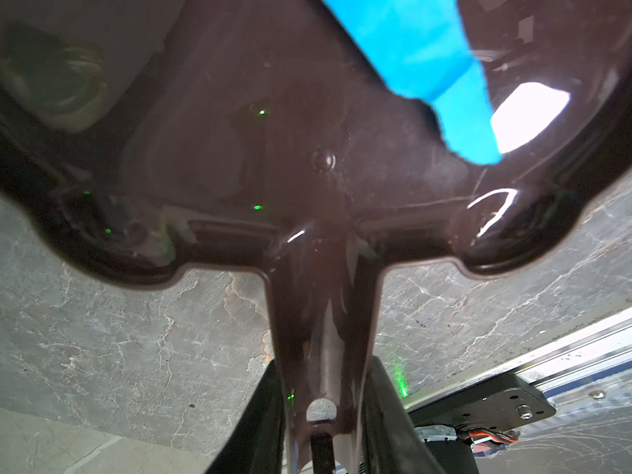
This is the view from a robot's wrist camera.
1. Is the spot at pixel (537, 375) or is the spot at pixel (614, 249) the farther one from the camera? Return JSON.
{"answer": "spot at pixel (537, 375)"}
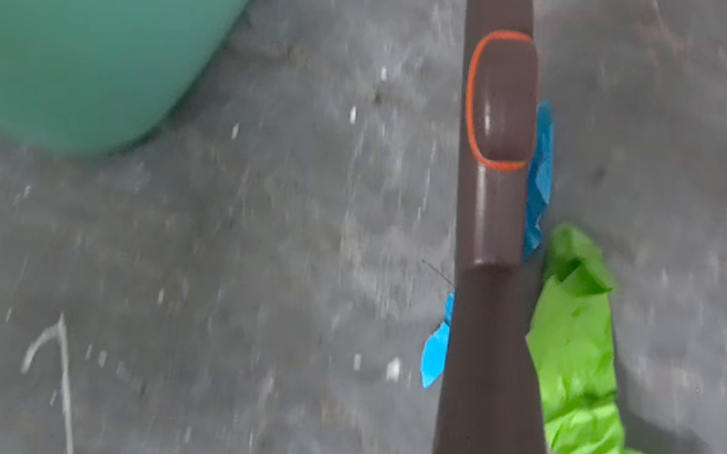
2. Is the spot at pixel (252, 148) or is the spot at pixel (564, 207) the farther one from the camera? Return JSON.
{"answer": "spot at pixel (252, 148)"}
